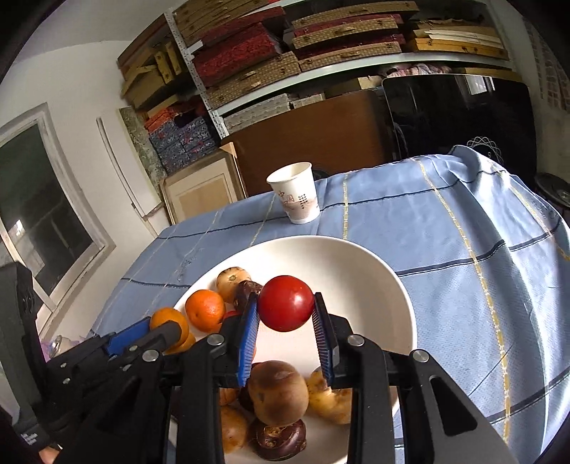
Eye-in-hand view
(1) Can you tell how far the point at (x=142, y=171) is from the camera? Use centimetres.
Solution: Looks like 126.1 centimetres.
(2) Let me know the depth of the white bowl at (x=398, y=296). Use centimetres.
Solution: Somewhere near 15.3 centimetres.
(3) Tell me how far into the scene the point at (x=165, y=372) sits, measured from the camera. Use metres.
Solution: The depth is 0.060 metres.
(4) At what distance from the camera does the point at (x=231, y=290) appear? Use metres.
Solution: Estimated at 0.228 metres.
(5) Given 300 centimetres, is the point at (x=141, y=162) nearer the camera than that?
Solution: yes
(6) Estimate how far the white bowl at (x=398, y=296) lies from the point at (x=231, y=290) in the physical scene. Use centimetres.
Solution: Around 16.6 centimetres.
